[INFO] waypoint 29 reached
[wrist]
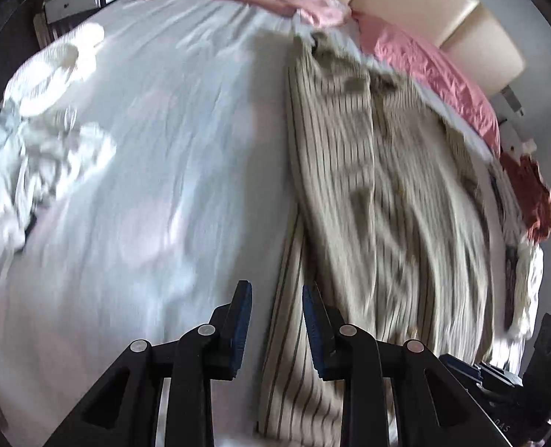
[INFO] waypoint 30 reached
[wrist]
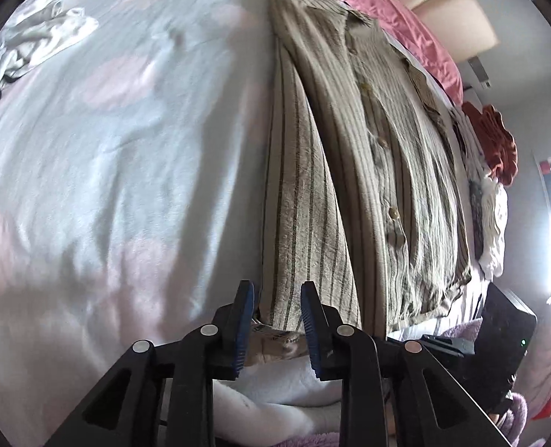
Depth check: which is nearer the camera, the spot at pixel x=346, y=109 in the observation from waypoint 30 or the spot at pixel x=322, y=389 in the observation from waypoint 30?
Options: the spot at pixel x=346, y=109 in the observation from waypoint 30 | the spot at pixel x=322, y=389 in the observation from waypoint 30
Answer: the spot at pixel x=322, y=389 in the observation from waypoint 30
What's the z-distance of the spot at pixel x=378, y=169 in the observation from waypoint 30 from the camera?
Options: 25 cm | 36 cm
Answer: 25 cm
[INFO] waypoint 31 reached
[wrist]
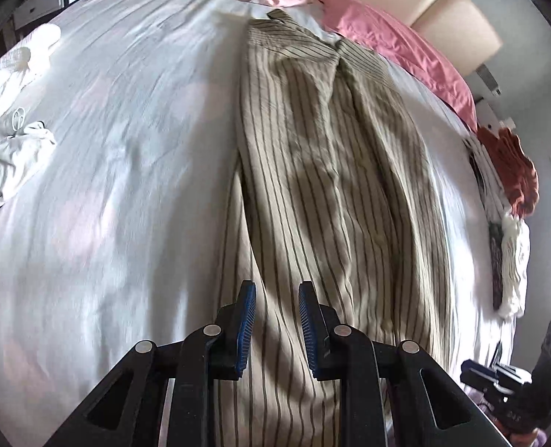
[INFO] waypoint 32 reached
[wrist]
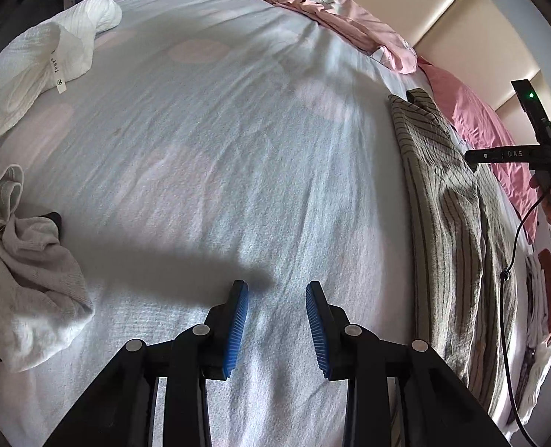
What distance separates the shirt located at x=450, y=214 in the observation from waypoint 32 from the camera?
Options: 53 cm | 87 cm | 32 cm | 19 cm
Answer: 19 cm
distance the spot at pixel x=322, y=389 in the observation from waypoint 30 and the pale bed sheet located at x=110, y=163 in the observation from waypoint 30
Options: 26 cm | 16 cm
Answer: 26 cm
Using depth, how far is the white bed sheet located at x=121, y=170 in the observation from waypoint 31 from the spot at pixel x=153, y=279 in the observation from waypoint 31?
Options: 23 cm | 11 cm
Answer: 11 cm
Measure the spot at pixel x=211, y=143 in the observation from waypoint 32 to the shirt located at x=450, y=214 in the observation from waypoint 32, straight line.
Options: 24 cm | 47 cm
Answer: 24 cm
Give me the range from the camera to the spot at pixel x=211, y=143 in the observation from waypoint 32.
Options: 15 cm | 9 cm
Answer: 15 cm
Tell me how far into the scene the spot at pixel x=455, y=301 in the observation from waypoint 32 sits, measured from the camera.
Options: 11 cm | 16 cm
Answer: 16 cm
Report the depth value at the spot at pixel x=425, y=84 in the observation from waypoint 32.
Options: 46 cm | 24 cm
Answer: 46 cm
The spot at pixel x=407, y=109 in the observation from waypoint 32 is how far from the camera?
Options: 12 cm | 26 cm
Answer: 26 cm
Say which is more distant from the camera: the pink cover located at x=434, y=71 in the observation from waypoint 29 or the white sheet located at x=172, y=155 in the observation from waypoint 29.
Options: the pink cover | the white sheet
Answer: the pink cover
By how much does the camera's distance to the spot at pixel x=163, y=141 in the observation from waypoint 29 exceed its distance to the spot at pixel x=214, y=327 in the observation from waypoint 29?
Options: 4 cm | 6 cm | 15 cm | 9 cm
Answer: 15 cm
